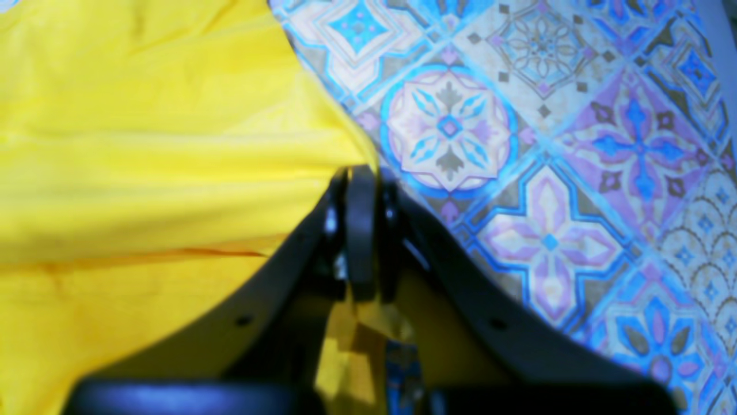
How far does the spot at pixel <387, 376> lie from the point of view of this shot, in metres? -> 0.148
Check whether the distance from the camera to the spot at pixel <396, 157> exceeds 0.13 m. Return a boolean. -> True
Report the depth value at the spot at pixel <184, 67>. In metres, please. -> 0.174
